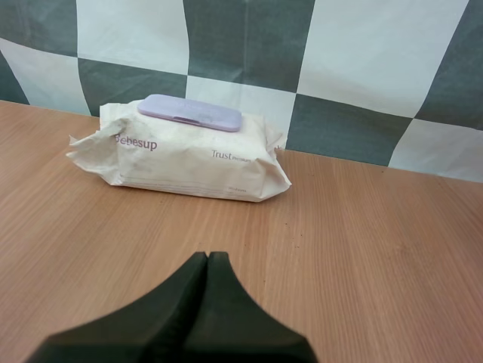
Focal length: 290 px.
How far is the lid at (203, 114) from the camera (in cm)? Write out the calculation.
True size ≈ 11.1 cm
Endpoints: (141, 102), (241, 122)
Apparent size = √((241 − 141)² + (122 − 102)²) = 102 px
Depth = focal length × true size / apparent size = 290 × 11.1 / 102 = 31.6 cm
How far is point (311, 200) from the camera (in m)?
0.349
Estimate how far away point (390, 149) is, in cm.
42.1
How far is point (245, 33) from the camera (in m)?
0.362
